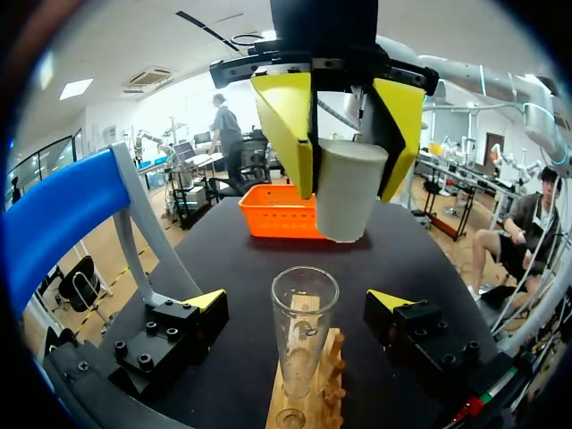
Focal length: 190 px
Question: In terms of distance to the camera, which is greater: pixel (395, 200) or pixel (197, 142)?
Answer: Ranking pixel (395, 200) and pixel (197, 142) by depth, the farther comes out as pixel (197, 142).

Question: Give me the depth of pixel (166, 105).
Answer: The depth at pixel (166, 105) is 12.4 feet.

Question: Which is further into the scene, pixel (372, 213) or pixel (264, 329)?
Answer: Measured from the camera, the farther of pixel (372, 213) and pixel (264, 329) is pixel (372, 213).

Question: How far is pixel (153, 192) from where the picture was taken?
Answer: The camera's distance to pixel (153, 192) comes out to 11.2 feet.

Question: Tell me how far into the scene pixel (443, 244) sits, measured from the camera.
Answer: Pixel (443, 244) appears at a camera distance of 5.4 feet.

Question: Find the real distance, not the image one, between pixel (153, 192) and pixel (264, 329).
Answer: In the real scene, pixel (153, 192) and pixel (264, 329) are separated by 15.1 feet, point to point.

